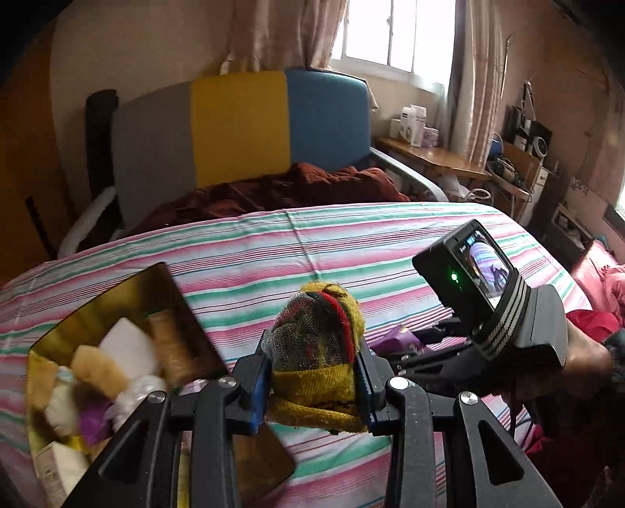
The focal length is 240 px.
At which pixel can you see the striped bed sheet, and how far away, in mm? column 297, row 242, 389 mm
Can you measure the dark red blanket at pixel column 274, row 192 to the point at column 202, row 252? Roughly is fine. 448 mm
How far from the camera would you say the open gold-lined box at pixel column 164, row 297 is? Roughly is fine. 281 mm
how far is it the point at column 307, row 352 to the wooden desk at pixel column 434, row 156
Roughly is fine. 1234 mm
